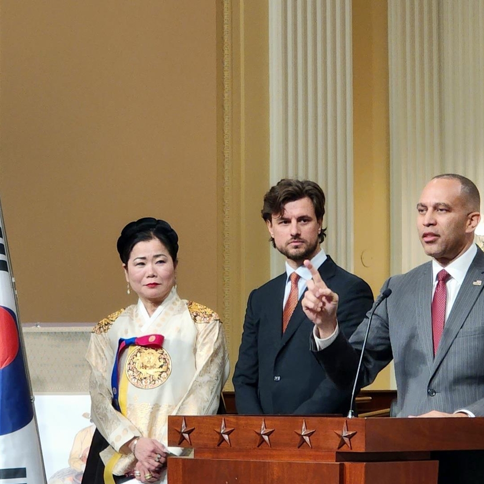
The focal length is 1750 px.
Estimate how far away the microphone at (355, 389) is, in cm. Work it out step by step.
Opposite edges: (384, 291), (347, 417)
Physical size across the view: about 30.9 cm
Apparent size = sqrt((384 - 347)^2 + (417 - 291)^2) = 131 px
Distance = focal length * physical size / apparent size = 1750 * 30.9 / 131 = 412.8 cm
